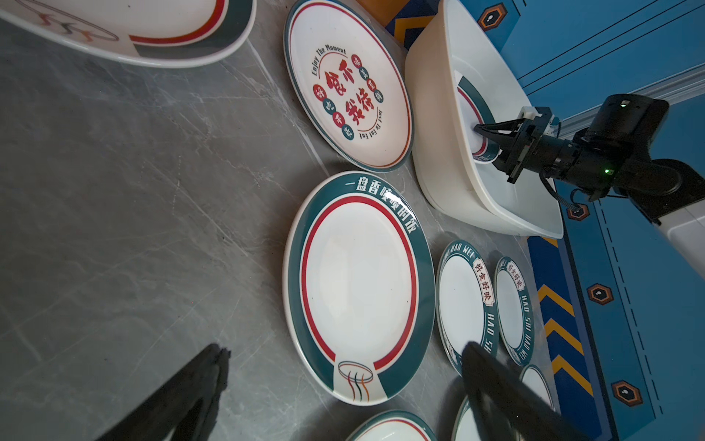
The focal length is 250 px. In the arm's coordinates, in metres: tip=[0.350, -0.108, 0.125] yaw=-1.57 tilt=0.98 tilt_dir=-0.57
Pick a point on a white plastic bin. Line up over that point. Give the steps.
White plastic bin: pixel (466, 187)
Spot straight below the gripper: (241, 333)
Offset right in the picture ≈ 0.229 m
Offset up in the picture ≈ 0.144 m
Picture right, in the arm's axes = (cos(yaw), sin(yaw)) = (cos(-1.57), sin(-1.57)) = (0.001, -1.000)
Picture up, in the arm's axes = (-sin(yaw), cos(yaw)) = (1.000, 0.001)
Move = offset right × picture right + offset up × picture up = 0.229 × (0.001, -1.000) + 0.144 × (1.000, 0.001) = (0.144, -0.229) m
Target = tip + move = (0.350, -0.108) + (0.144, -0.229) = (0.494, -0.337) m
Length of the move = √(0.144² + (-0.229)²) = 0.271 m
Lined up already (within 0.02 m)? 0.271 ≥ 0.02, so no
